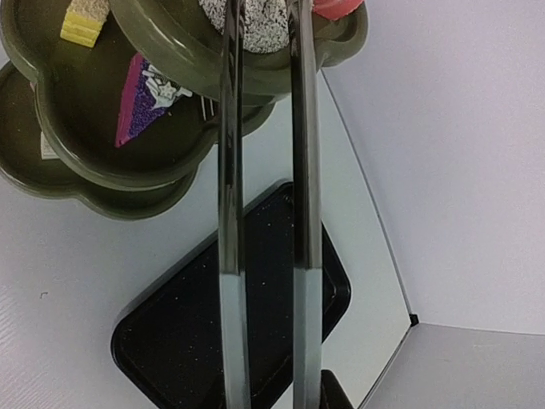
Measured from the camera, the point at (24, 22) is 6.6 inches away.
The camera is separated from the point at (21, 204) by 10.7 inches.
Straight-line distance, the point at (24, 22) to the point at (172, 260): 11.3 inches.
As far as I can tell, the point at (172, 260) is 14.9 inches from the camera.
Of the two, the point at (437, 125) and the point at (146, 169), the one nearest the camera is the point at (146, 169).
From the lens, the point at (460, 178) is about 21.2 inches away.
